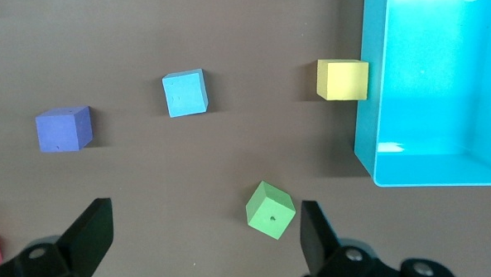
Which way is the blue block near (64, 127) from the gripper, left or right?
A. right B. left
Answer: B
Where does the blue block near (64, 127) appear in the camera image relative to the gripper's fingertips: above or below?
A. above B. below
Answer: A
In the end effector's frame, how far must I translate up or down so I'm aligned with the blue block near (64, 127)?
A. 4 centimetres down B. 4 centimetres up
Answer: A
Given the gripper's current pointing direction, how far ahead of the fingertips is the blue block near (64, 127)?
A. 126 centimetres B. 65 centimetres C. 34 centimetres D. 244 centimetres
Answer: C
